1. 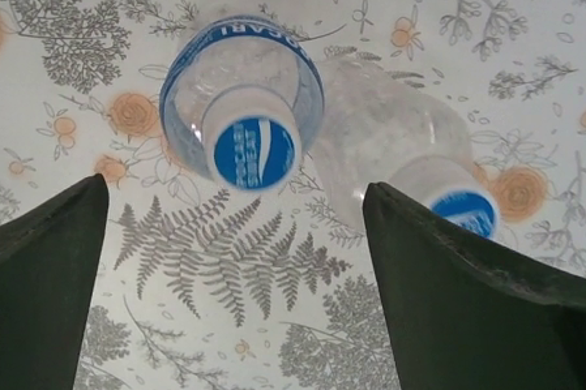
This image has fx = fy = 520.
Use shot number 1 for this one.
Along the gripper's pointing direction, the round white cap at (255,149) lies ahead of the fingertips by 1.2 cm.
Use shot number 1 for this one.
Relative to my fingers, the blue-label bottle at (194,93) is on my left.
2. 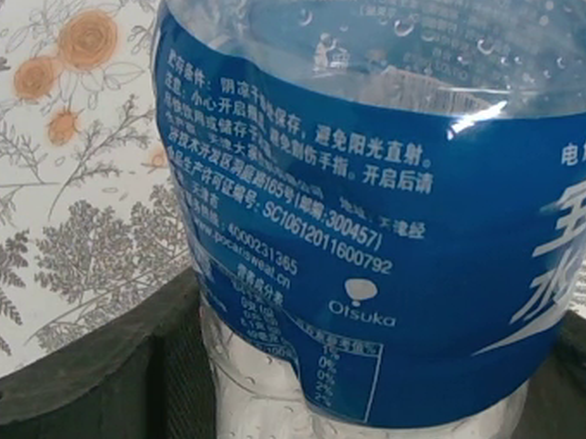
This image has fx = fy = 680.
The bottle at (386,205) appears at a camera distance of 7.4 cm.
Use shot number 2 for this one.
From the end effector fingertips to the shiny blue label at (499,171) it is 8.1 cm.
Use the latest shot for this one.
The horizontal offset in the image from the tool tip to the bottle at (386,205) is 0.3 cm to the right.
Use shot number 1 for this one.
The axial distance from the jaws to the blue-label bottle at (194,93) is 4.5 cm.
